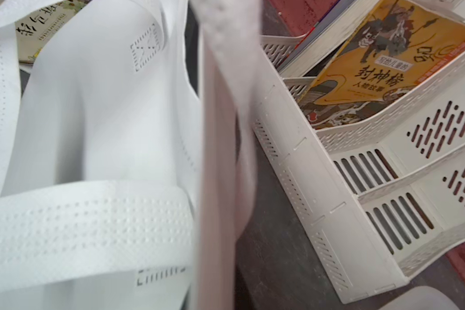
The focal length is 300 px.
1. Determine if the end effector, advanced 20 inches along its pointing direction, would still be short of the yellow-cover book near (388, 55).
no
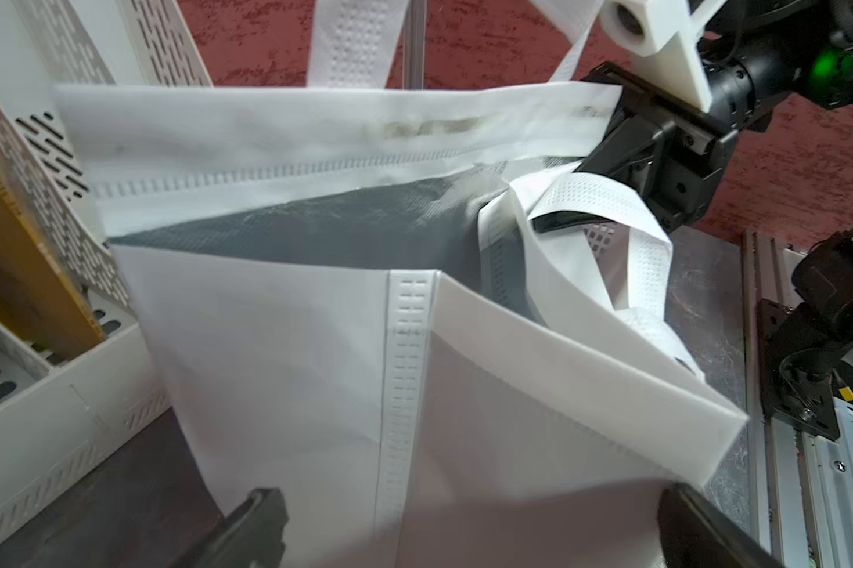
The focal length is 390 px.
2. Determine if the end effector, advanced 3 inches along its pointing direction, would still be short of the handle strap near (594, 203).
yes
